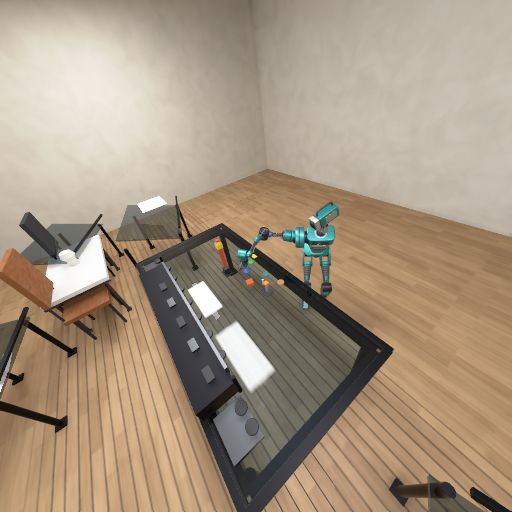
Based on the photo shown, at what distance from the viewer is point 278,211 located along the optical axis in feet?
14.208

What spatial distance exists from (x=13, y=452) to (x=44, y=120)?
449.9 centimetres

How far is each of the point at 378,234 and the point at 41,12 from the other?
5.967 metres

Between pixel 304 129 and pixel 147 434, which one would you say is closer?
pixel 147 434

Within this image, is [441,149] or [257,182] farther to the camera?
[257,182]

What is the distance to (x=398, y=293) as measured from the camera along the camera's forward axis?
2.444 meters

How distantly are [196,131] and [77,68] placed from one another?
211.4 cm

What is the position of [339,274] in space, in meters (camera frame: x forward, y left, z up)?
(2.792, -1.141, -0.253)

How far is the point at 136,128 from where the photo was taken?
13.561ft

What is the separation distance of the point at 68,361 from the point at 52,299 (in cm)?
76.7

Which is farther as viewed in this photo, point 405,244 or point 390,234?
point 390,234

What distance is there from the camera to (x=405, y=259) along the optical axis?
111.55 inches

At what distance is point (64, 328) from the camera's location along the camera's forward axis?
2735 millimetres

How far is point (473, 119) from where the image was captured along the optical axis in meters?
2.644

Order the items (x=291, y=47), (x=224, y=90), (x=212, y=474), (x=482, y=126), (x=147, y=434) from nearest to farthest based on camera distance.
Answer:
(x=212, y=474) < (x=147, y=434) < (x=482, y=126) < (x=291, y=47) < (x=224, y=90)

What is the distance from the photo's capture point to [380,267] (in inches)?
109.69

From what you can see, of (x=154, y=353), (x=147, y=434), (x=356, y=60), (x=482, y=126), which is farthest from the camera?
(x=356, y=60)

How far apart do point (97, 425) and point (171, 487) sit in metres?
0.903

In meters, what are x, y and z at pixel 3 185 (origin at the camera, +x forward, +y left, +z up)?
(3.451, 4.267, 1.191)

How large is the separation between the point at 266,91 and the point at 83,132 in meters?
4.108

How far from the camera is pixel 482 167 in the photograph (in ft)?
9.123

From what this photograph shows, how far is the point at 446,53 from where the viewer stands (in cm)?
256.6

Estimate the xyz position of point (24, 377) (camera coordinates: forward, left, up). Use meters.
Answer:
(2.286, 2.592, -1.360)
